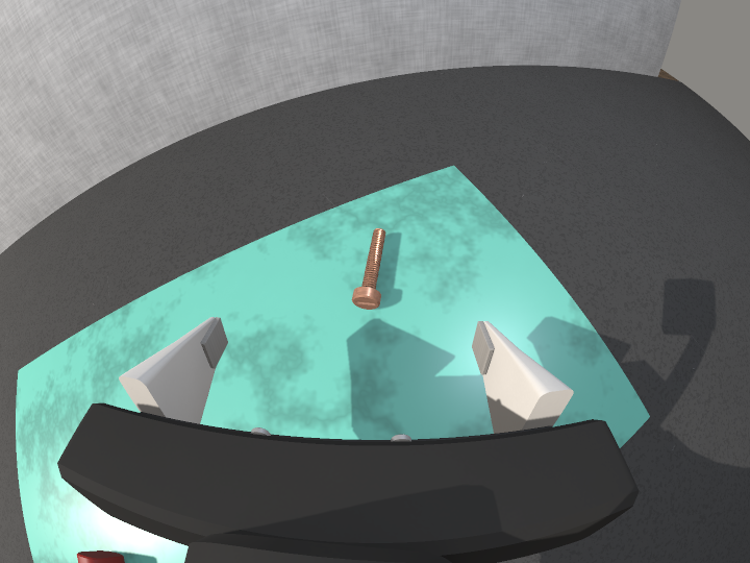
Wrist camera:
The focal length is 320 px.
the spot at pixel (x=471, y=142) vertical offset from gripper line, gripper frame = Up 52 mm.
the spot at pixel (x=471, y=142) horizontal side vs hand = Right.
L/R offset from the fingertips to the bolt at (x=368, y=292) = Right 8 mm.
